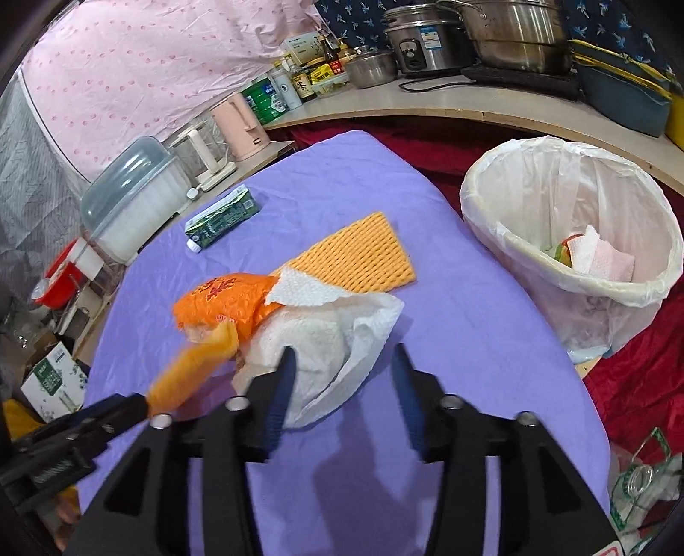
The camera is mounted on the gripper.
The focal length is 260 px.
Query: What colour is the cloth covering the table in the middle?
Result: The cloth covering the table is purple.
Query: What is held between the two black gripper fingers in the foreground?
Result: Nothing, they are open.
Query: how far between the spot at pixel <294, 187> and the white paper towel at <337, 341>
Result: Approx. 312 millimeters.
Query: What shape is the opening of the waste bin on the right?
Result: The opening of the waste bin is round.
